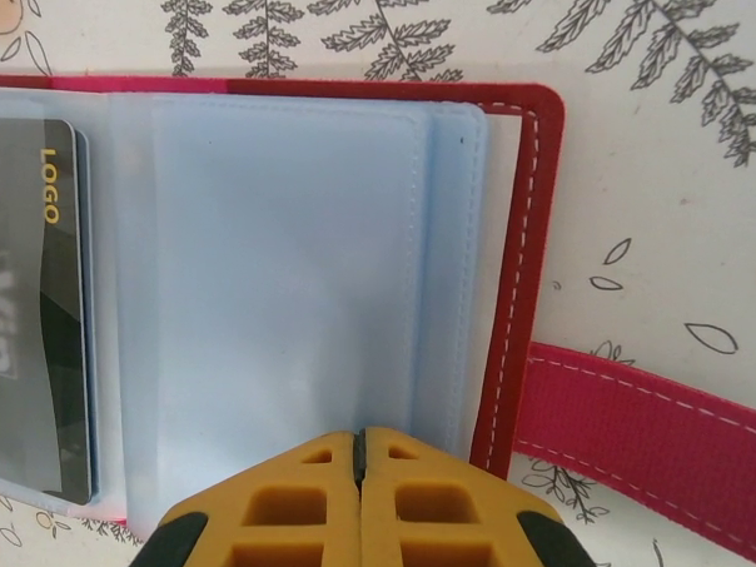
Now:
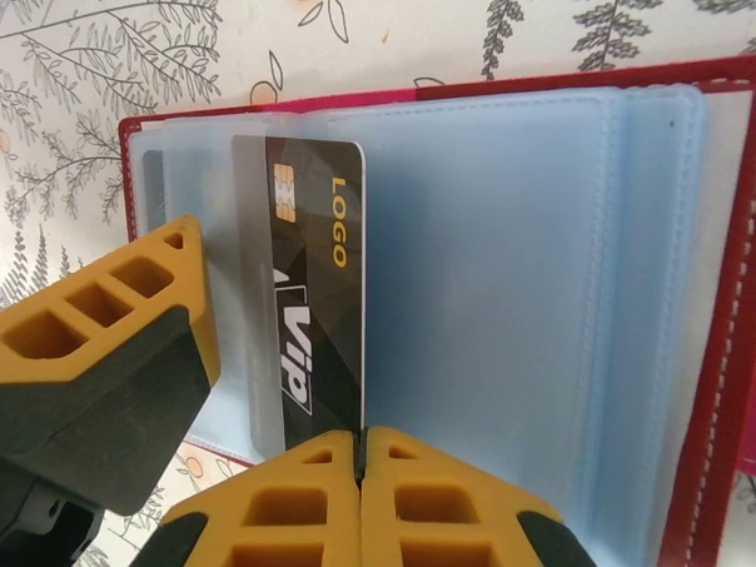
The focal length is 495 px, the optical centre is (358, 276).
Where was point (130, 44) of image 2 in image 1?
out of view
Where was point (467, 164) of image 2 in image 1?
[166, 187]
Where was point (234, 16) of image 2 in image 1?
out of view
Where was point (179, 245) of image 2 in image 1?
out of view
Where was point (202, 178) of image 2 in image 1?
out of view
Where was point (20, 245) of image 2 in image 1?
out of view
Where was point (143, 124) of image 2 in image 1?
out of view
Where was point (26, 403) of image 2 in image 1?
out of view
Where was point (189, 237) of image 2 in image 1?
out of view
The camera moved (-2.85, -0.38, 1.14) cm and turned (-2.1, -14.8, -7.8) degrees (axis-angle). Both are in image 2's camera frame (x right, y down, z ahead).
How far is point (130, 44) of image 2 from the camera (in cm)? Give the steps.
Same point in image 1: out of view, so can't triangulate
Depth ≈ 14.6 cm
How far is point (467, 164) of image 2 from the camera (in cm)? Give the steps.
Same point in image 1: (166, 187)
Lens distortion: small
With the camera's turn undone = (166, 187) rotated by (2.1, 14.8, 7.8) degrees = (315, 158)
Shift in x = 315 − 467 = -152 px
Pixels from centre = 315 − 358 = -43 px
Depth = (focal length × move right − pixels from centre × move ahead) / shift = (495 × (-2.85) − (-43) × 1.14) / (-152) = (-1410.75 − (-49.02)) / (-152) = -1361.73 / (-152) = 9.0 cm
